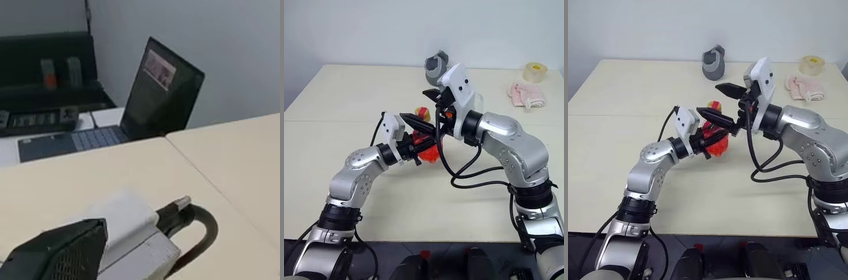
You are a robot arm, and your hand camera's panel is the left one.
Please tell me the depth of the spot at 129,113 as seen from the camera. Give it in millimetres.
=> Looks like 1050 millimetres.
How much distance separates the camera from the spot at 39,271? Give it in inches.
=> Roughly 2.9 inches from the viewpoint.
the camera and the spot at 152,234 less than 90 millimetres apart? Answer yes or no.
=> no
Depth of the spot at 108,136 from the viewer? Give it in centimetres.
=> The camera is 102.9 centimetres from the spot at 108,136.
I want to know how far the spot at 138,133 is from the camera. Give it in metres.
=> That's 0.996 metres.
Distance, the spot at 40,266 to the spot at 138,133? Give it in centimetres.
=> I get 92.2 centimetres.
